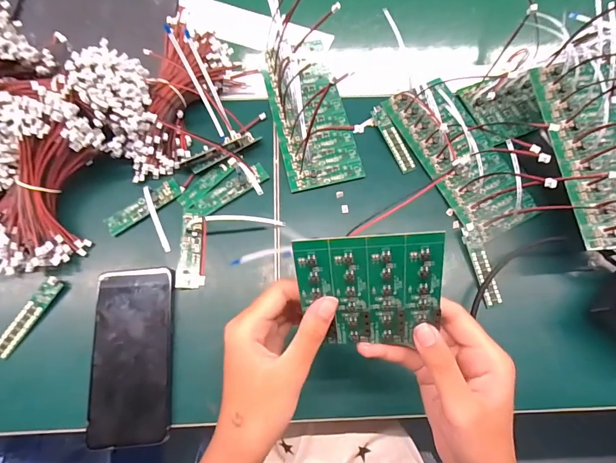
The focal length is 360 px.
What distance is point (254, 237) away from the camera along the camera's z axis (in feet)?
1.248

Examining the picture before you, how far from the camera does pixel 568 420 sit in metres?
1.007

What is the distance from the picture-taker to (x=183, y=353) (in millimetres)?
347

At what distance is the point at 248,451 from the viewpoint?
20.7cm

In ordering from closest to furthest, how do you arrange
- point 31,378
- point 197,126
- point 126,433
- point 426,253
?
point 426,253
point 126,433
point 31,378
point 197,126

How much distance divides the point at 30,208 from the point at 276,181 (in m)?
0.238

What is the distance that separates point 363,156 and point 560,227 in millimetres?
216

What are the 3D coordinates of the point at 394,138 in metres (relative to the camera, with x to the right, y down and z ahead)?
(0.099, -0.106, 0.409)

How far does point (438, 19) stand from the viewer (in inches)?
18.64

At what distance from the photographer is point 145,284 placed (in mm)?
349

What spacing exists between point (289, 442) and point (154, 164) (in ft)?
1.135

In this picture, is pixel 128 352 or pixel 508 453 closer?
pixel 508 453

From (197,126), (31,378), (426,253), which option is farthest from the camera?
(197,126)

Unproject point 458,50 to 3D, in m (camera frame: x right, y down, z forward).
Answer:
(0.189, -0.226, 0.450)

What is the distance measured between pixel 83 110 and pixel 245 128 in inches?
6.21

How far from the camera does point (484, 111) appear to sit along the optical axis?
16.49 inches

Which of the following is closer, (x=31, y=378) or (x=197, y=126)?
(x=31, y=378)

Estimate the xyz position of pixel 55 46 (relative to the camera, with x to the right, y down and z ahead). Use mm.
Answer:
(-293, -214, 416)

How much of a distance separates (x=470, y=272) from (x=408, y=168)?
0.129m

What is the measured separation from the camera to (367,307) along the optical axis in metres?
0.232

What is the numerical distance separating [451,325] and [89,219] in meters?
0.366

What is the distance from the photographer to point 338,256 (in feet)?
0.710

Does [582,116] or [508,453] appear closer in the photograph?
[508,453]
